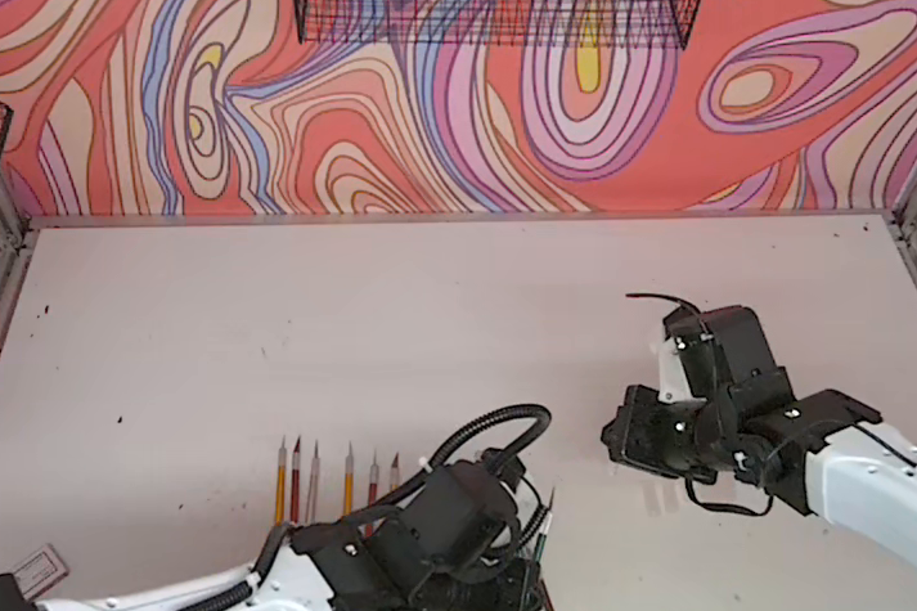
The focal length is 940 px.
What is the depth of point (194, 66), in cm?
109.9
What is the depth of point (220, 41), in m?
1.077
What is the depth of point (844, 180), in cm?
123.5
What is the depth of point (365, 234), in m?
1.253
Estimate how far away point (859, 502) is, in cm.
58.7
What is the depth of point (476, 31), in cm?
107.7
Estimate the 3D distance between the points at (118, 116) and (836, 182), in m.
0.920
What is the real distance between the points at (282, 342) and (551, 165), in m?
0.412
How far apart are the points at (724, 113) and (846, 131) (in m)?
0.165
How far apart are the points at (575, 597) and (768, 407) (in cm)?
31.4
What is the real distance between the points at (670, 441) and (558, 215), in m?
0.549
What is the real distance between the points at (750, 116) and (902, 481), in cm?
69.8
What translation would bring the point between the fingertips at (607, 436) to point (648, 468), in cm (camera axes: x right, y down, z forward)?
1.6, 1.4, -9.8
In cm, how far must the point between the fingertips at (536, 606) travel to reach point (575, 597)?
10.8
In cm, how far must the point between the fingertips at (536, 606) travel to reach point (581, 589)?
11.5
